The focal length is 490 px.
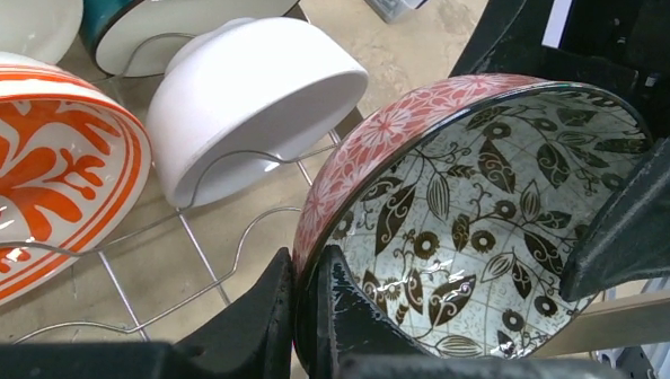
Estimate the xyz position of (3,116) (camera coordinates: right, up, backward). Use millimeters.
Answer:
(-122, 27, -177)

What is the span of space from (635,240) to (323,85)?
0.13 metres

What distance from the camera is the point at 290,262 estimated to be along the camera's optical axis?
0.13m

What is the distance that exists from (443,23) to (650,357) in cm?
44.4

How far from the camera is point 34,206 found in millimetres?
200

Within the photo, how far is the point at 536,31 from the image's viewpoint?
18.6cm

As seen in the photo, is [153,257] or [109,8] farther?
[153,257]

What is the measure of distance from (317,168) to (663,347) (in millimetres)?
483

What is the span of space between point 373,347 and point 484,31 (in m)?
0.15

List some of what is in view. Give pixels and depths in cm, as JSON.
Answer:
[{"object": "red flower-patterned bowl", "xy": [485, 203], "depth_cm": 17.9}, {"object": "white bowl", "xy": [248, 113], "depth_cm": 18.1}]

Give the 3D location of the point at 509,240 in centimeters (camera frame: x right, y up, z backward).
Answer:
(6.5, -1.9, -18.0)

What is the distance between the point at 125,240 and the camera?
0.858ft

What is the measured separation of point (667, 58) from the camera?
6.42 inches

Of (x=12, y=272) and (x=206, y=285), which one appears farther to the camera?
(x=206, y=285)

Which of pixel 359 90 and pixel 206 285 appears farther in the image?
pixel 206 285

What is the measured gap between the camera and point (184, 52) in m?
0.21

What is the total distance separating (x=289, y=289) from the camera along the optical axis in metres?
0.11

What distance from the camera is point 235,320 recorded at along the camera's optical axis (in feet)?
0.30
